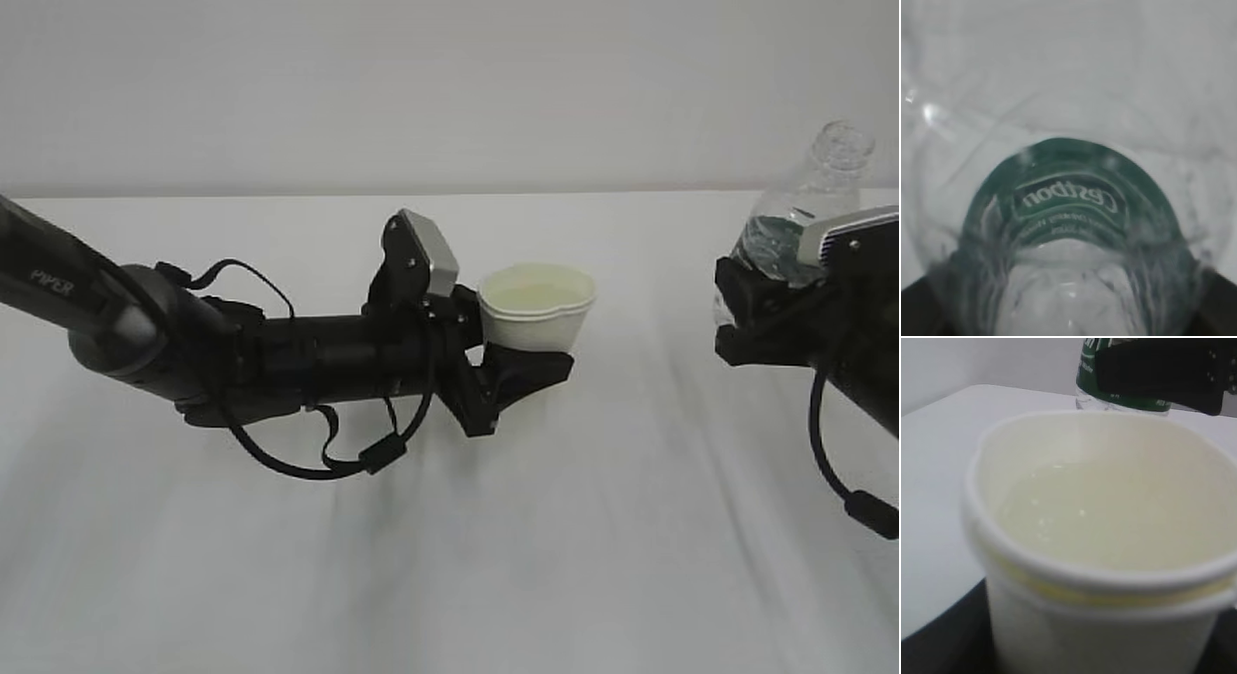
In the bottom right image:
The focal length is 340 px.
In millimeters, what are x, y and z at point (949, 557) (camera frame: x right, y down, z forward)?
(-83, 36, 246)

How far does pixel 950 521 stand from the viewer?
0.916ft

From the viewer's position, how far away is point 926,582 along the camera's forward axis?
0.227 m

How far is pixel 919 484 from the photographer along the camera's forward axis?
32.6 cm

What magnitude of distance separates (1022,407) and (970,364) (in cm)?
14.2

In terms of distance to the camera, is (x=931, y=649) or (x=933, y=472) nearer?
(x=931, y=649)

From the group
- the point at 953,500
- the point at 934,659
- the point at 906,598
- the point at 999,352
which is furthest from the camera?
the point at 999,352

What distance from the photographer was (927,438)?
0.411 metres

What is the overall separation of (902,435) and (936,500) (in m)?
0.161

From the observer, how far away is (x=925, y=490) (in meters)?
0.317

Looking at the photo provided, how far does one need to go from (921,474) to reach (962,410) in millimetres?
185

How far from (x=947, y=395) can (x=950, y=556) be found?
379 mm

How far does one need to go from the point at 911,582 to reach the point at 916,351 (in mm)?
368

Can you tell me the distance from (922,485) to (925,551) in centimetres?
9.5

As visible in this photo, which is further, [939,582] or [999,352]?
[999,352]

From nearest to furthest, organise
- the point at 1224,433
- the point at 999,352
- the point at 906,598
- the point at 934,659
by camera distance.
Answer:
the point at 934,659 → the point at 906,598 → the point at 1224,433 → the point at 999,352

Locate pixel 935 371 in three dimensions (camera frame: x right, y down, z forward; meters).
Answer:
(-0.194, -0.197, 0.510)

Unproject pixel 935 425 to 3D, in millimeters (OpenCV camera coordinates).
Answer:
(-169, -103, 446)

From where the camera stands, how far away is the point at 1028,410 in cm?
50.2

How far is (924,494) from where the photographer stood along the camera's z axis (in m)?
0.312

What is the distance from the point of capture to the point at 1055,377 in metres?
0.685

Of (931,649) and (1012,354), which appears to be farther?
(1012,354)

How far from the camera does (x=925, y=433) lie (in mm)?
424
